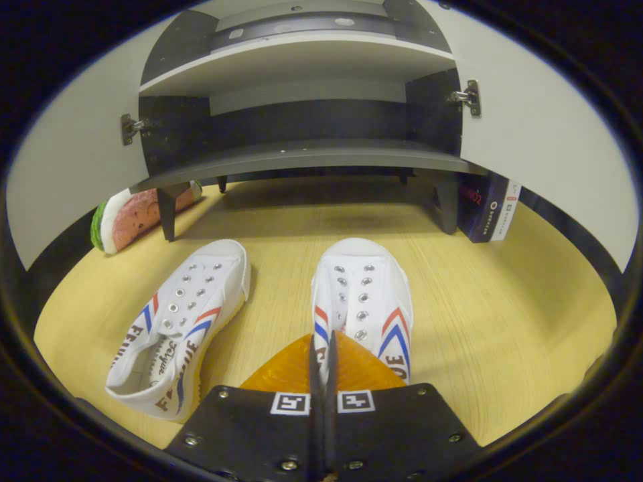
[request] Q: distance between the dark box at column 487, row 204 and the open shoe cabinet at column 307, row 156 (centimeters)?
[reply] 24.9 centimeters
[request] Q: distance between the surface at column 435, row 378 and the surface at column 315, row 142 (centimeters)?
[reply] 39.4 centimeters
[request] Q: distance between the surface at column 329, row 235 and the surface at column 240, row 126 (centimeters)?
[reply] 39.0 centimeters
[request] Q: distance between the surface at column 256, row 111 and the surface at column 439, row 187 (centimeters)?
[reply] 43.2 centimeters
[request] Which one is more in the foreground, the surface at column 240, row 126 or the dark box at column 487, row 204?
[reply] the dark box at column 487, row 204
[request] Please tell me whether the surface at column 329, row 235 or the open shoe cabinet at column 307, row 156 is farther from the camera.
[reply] the surface at column 329, row 235
